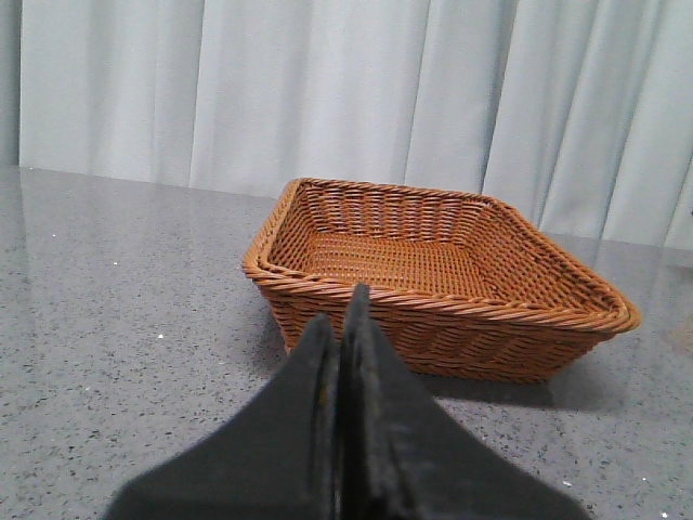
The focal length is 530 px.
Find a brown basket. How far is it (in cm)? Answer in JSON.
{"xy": [460, 316], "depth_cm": 29.7}
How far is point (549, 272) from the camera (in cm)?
42.3
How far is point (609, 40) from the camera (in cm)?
72.3
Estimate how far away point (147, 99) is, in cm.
76.8
